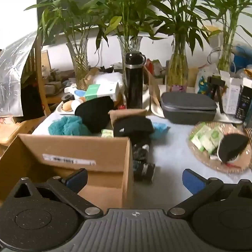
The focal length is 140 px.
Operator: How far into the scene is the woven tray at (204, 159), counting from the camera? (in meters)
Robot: 0.376m
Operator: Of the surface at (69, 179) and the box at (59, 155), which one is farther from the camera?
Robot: the box at (59, 155)
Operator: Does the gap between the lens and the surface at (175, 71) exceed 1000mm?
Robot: no
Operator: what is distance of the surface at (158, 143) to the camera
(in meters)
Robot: 0.456m
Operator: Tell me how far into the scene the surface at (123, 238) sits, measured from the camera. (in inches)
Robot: 1.5in
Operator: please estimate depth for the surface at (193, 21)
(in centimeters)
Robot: 48.6cm
